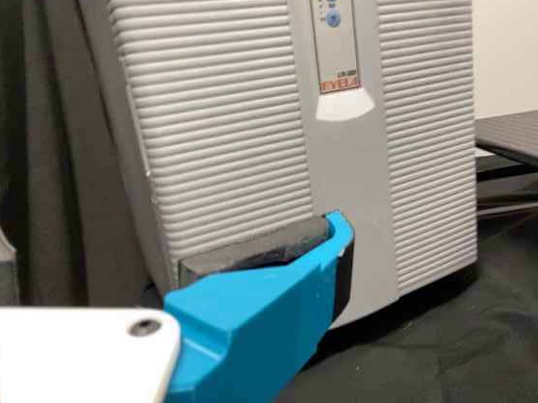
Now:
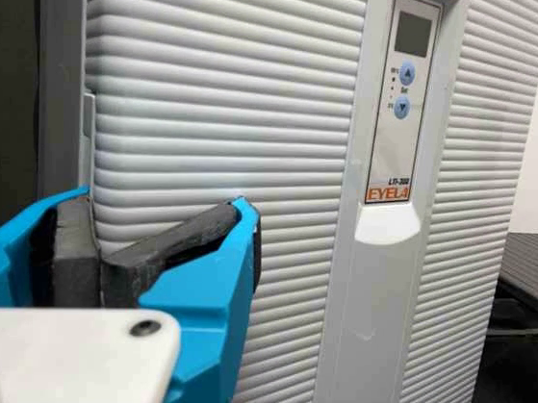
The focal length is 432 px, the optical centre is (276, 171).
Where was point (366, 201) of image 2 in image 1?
[321, 92]
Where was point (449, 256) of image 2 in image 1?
[413, 123]
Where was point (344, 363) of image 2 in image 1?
[336, 208]
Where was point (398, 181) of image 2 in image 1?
[346, 73]
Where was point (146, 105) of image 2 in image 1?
[150, 58]
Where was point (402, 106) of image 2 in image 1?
[333, 17]
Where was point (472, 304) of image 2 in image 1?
[449, 159]
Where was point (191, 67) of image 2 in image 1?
[170, 29]
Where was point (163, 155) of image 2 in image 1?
[168, 86]
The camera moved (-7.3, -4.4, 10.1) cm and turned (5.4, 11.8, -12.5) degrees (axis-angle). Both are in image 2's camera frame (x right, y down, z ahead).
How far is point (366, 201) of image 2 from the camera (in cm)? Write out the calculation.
In image 1: (321, 92)
Lens distortion: small
Without the rotation = (321, 92) rotated by (-5.4, -11.8, 12.5) degrees = (244, 135)
Shift in x = 244 - 366 = -122 px
Pixels from centre = 244 - 276 = -32 px
Depth = (focal length · move right - pixels from centre · move ahead) / shift = (432 · (-7.3) - (-32) · 10.1) / (-122) = (-3153.6 - (-323.2)) / (-122) = -2830.4 / (-122) = 23.2 cm
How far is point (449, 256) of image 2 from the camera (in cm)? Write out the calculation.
In image 1: (413, 123)
Lens distortion: small
Without the rotation = (413, 123) rotated by (-5.4, -11.8, 12.5) degrees = (323, 185)
Shift in x = 323 - 449 = -126 px
Pixels from centre = 323 - 276 = 47 px
Depth = (focal length · move right - pixels from centre · move ahead) / shift = (432 · (-7.3) - 47 · 10.1) / (-126) = (-3153.6 - 474.7) / (-126) = -3628.3 / (-126) = 28.8 cm
